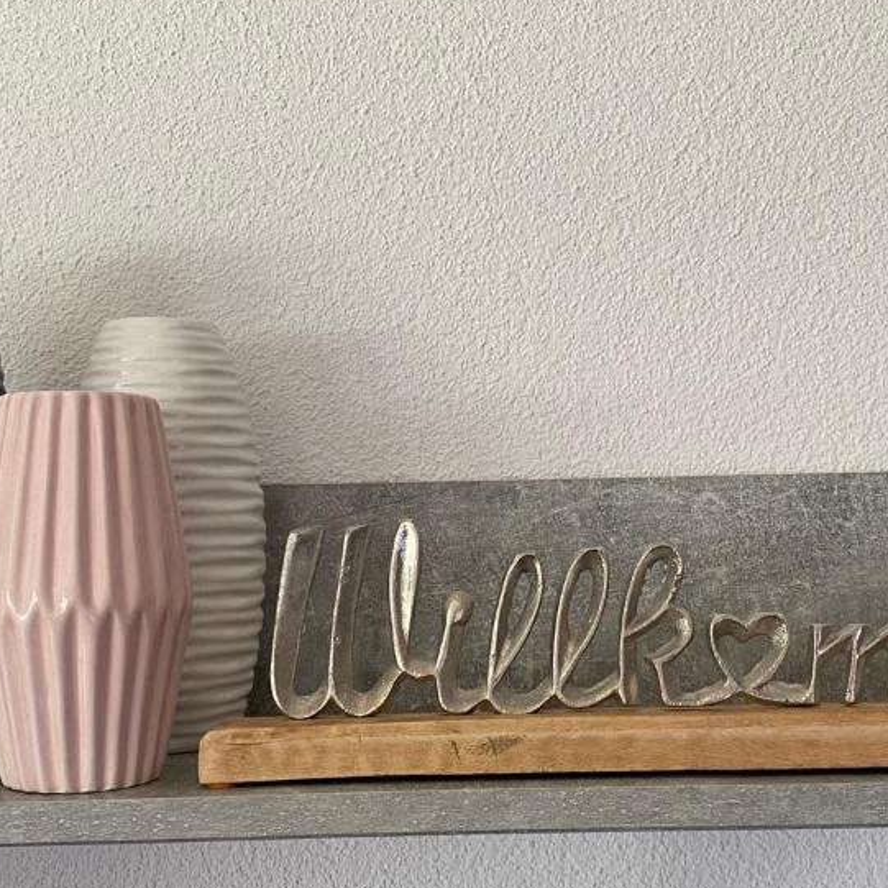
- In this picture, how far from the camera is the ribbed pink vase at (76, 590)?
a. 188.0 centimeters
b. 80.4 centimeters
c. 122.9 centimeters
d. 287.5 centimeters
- b.
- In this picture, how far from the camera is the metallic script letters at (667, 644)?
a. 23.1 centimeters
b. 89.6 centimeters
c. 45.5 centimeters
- b.
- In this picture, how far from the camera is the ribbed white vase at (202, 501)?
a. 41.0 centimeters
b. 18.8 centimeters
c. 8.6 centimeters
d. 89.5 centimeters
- d.
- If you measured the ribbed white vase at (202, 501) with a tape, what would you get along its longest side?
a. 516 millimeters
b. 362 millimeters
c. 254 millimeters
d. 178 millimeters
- d.
